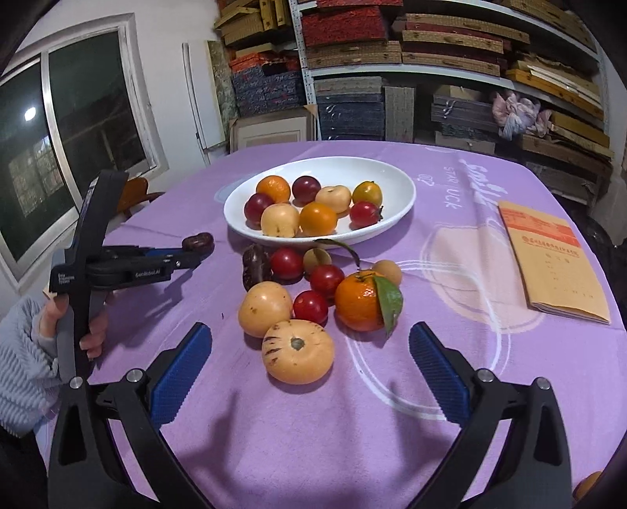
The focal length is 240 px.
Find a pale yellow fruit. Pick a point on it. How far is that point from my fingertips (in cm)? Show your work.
Where the fingertips would meet: at (311, 324), depth ≈ 12.9 cm
Pale yellow fruit: at (279, 219), depth ≈ 24.7 cm
Forward = object depth − fingertip depth = 24.7 − 12.9 = 11.8 cm
Right of the fingertips ≈ -3.2 cm
Down from the fingertips ≈ -7.6 cm
Straight-line distance = √(forward² + right² + down²) = √(11.8² + (-3.2)² + (-7.6)²) = 14.4 cm
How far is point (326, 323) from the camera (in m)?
0.187
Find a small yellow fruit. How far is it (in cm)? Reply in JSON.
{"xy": [386, 267], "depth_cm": 19.3}
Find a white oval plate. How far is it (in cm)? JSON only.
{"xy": [336, 170], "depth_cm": 39.4}
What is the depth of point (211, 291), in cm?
23.5
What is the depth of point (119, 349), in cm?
18.1
